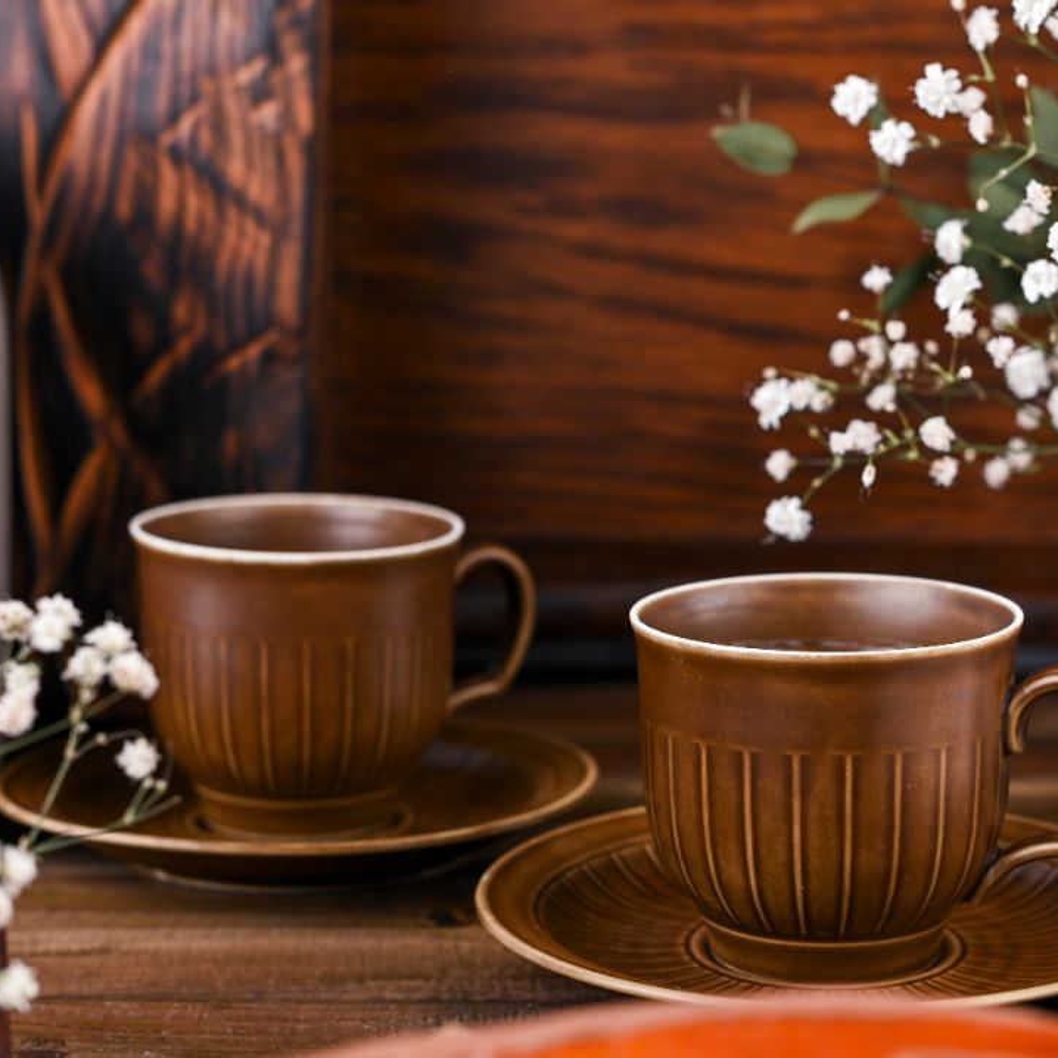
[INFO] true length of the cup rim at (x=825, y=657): 81 millimeters
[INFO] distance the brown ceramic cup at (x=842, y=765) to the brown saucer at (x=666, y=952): 67 millimeters
